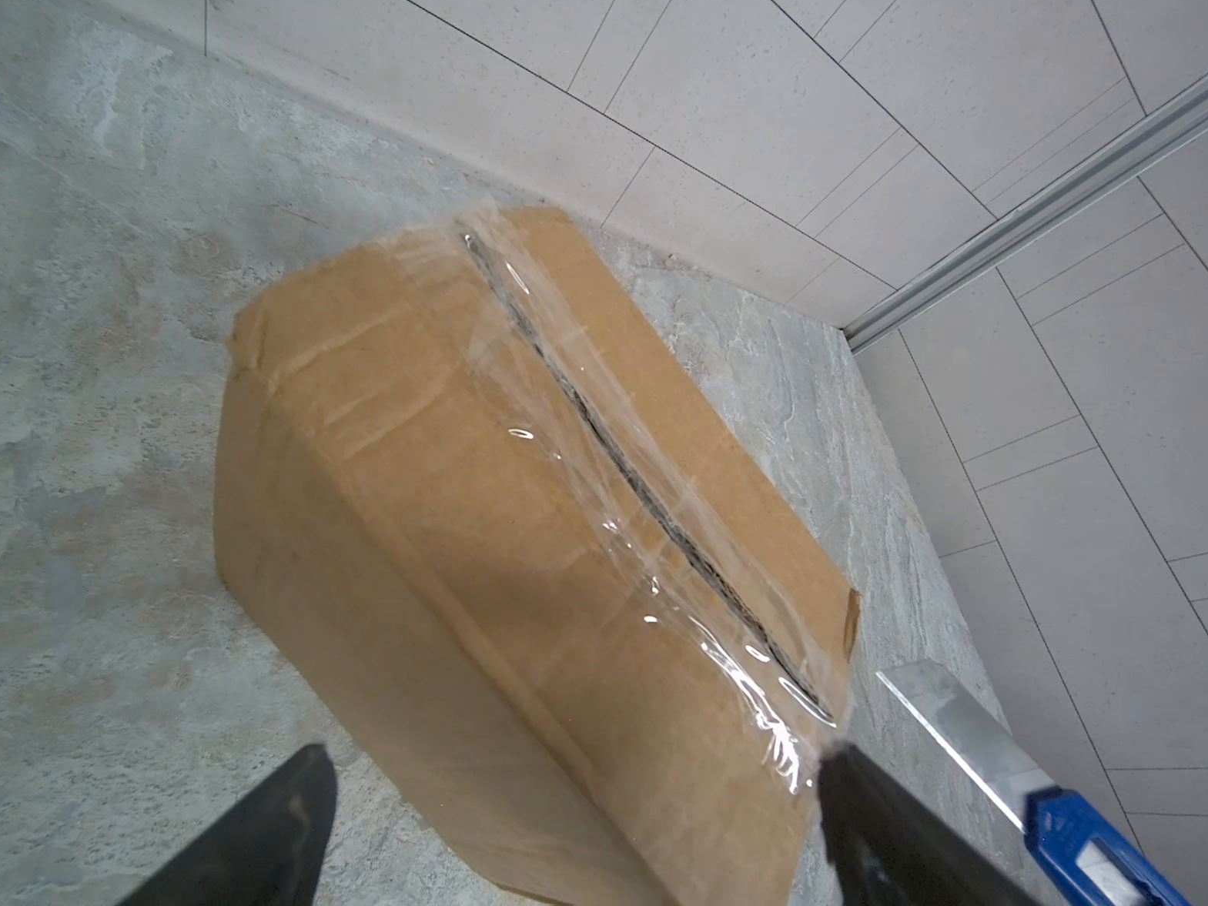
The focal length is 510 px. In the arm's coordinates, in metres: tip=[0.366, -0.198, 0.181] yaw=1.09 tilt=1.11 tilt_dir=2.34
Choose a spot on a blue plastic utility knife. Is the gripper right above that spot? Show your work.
Blue plastic utility knife: at (1100, 872)
Spot straight below the gripper: (351, 798)
Offset right in the image ≈ 0.173 m
Offset up in the image ≈ -0.022 m
Image right, in the arm's axes = (cos(yaw), sin(yaw)) = (cos(1.09), sin(1.09)) = (0.462, 0.887)
Image up, in the arm's axes = (-sin(yaw), cos(yaw)) = (-0.887, 0.462)
Move = offset right × image right + offset up × image up = 0.173 × (0.462, 0.887) + (-0.022) × (-0.887, 0.462) = (0.099, 0.143) m
Target = tip + move = (0.366, -0.198) + (0.099, 0.143) = (0.465, -0.055) m
Distance to move = √(0.099² + 0.143²) = 0.174 m
Lined up (within 0.02 m)? 0.174 ≥ 0.02, so no
